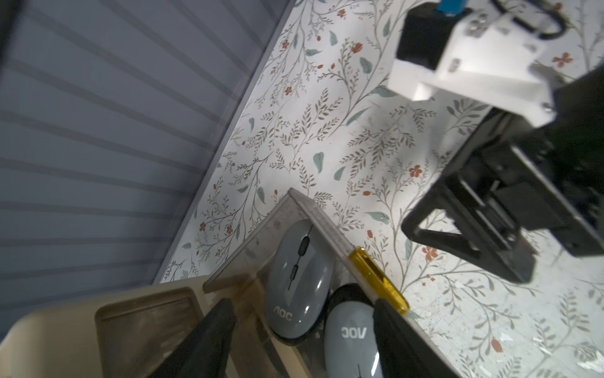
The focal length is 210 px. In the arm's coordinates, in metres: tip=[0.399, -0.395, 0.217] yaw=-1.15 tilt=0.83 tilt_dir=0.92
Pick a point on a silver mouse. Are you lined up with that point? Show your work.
Silver mouse: at (300, 272)
Spot straight below the gripper: (376, 266)
Offset right in the image: about -0.046 m
Offset up in the image: about 0.003 m
Image right, in the arm's axes = (cos(yaw), sin(yaw)) = (cos(-1.15), sin(-1.15)) = (0.408, -0.913)
Image up, in the arm's axes = (-sin(yaw), cos(yaw)) = (0.913, 0.408)
Move = offset right * image right + offset up * image up = -0.046 * (0.408, -0.913) + 0.003 * (0.913, 0.408) = (-0.016, 0.043) m
Goal = tip + move = (0.399, -0.395) + (-0.016, 0.043) = (0.383, -0.352) m
Length of the move = sqrt((-0.016)^2 + 0.043^2) = 0.046 m
Lined up (within 0.02 m)? 0.046 >= 0.02, so no
